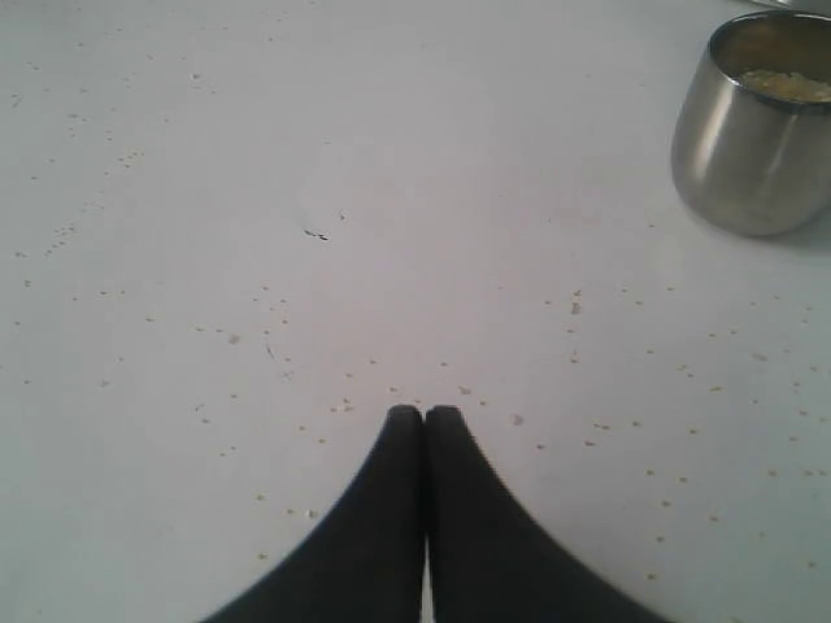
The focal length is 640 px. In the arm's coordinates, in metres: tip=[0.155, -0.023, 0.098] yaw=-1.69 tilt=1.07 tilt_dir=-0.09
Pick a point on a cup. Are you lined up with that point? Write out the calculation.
Cup: pixel (753, 130)
Going straight down, the gripper lands at: (434, 614)
Error right in the picture: about 0.125 m
Error up in the picture: about 0.151 m
Picture right, in the arm's axes = (cos(yaw), sin(yaw)) = (cos(-1.69), sin(-1.69)) = (-0.119, -0.993)
Picture up, in the arm's axes = (-sin(yaw), cos(yaw)) = (0.993, -0.119)
Move = error right * picture right + error up * picture up = 0.125 * (-0.119, -0.993) + 0.151 * (0.993, -0.119) = (0.135, -0.142) m
Goal = tip + move = (0.155, -0.023) + (0.135, -0.142) = (0.290, -0.165) m
Length of the move = sqrt(0.135^2 + (-0.142)^2) = 0.196 m
Lined up (within 0.02 m)? 0.196 >= 0.02, so no
